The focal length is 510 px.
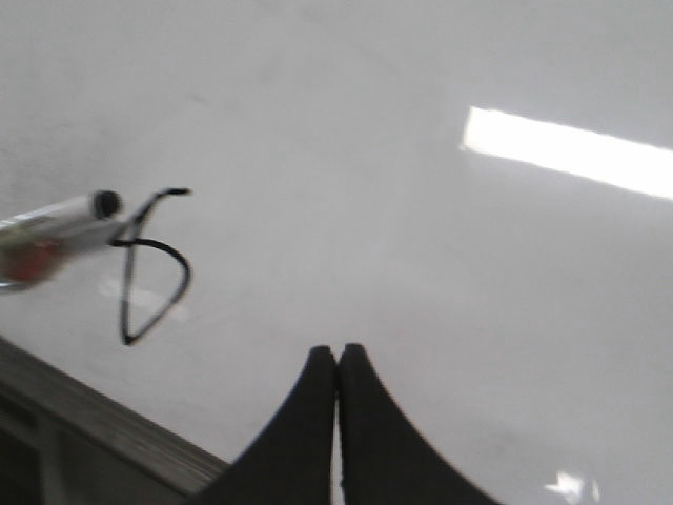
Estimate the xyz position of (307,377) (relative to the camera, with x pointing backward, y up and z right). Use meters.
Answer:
(-0.095, -0.025, -0.006)

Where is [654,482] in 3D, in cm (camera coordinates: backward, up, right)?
(-19.8, -9.2, 12.0)

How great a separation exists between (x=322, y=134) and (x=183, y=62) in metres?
0.104

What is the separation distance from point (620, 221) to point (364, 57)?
154mm

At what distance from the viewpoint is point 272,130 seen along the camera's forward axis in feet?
0.927

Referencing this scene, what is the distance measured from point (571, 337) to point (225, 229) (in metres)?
0.173

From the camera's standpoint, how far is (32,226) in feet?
0.907

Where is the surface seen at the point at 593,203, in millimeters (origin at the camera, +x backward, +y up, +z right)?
(-233, 17, 114)

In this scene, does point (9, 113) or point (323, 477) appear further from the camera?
point (9, 113)

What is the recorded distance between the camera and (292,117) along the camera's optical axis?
0.282 metres

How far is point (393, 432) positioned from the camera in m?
0.079

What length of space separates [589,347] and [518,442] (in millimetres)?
49

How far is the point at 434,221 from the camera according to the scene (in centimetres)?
24.7

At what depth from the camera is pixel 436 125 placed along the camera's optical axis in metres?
0.261

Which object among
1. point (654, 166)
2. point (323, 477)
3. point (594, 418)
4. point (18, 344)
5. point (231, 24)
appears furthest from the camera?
point (231, 24)

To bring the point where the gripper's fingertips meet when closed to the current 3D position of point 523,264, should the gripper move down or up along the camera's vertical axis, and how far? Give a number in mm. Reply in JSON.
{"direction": "up", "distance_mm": 22}

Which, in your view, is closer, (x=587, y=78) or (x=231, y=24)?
(x=587, y=78)

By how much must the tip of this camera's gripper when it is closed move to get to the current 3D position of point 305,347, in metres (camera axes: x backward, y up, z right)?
(-0.125, -0.018, -0.017)

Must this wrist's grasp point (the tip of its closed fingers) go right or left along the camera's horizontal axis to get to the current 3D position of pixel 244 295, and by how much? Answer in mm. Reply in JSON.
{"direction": "left", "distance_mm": 49}

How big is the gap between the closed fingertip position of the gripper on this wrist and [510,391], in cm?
12.7

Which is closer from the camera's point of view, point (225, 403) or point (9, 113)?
point (225, 403)

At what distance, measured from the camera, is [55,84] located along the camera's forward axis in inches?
12.91

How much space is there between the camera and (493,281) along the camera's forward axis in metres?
0.233

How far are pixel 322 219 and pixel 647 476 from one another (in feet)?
0.570

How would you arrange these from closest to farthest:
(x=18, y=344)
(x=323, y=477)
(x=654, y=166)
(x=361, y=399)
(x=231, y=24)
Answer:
(x=323, y=477), (x=361, y=399), (x=654, y=166), (x=18, y=344), (x=231, y=24)

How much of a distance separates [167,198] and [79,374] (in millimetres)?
101

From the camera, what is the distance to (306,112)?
0.923 feet
